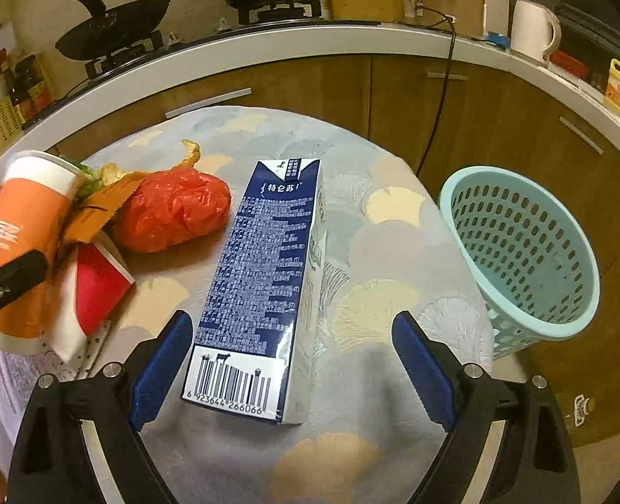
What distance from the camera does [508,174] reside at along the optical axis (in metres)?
0.32

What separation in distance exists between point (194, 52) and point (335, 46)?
0.734ft

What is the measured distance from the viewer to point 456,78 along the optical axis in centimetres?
44.7

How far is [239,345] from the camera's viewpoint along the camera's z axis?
3.41 inches

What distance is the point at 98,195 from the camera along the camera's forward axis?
0.426 feet

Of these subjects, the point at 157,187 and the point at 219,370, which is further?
the point at 157,187

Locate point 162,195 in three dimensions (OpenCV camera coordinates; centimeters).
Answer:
(-8.9, -3.4, 14.2)

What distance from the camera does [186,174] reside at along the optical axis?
159mm

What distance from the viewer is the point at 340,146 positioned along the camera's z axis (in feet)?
0.82

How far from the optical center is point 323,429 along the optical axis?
0.11 meters

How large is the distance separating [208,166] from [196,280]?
132mm

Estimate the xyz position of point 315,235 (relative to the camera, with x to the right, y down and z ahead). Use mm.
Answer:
(3, -8, 128)

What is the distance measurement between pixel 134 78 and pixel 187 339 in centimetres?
39.5

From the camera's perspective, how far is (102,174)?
173mm

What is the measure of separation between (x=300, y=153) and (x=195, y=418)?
23.2cm

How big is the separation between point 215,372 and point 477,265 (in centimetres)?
50.4

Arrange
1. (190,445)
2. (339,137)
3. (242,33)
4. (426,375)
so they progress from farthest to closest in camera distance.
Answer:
1. (242,33)
2. (339,137)
3. (190,445)
4. (426,375)

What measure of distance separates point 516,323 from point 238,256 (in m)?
0.24

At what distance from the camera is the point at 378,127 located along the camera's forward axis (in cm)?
50.6

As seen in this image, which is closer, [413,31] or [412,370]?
[412,370]

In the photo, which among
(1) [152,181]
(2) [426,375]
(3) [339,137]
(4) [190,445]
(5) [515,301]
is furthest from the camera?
(5) [515,301]

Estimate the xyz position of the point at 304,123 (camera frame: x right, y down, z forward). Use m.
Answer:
(-0.005, -0.148, 0.284)

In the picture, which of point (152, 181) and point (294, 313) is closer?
point (294, 313)
